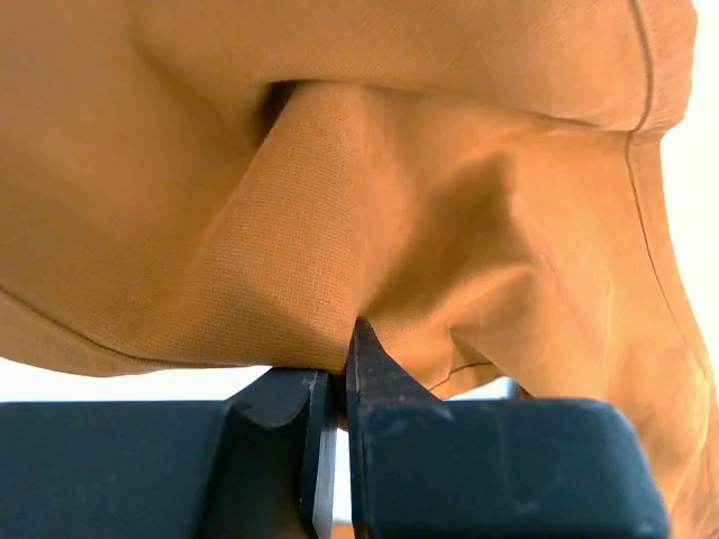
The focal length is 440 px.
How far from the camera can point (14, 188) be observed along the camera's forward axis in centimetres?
12.9

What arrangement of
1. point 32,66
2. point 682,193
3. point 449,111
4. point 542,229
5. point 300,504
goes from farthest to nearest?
point 682,193 → point 542,229 → point 449,111 → point 32,66 → point 300,504

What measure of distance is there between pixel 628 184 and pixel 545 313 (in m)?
0.096

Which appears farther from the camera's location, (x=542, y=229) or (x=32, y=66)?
(x=542, y=229)

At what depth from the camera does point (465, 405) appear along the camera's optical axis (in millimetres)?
34

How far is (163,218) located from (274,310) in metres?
0.058

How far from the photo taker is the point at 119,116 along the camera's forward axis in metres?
0.139

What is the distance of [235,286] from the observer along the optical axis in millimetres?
115

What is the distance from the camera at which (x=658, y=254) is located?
0.873 feet

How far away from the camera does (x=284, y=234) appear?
0.121 meters

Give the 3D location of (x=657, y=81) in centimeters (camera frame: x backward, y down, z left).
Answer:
(-19.0, -8.5, -12.9)

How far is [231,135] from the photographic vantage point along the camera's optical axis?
148mm

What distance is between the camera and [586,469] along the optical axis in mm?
31

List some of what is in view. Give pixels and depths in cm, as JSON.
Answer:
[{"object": "trousers", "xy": [338, 168], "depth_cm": 13.3}]

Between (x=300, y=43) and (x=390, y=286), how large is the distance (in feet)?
0.303

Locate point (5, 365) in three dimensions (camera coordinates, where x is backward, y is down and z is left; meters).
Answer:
(-0.157, 0.032, 0.129)

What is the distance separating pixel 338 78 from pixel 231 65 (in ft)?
0.108

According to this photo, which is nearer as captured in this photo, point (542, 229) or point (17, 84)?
point (17, 84)
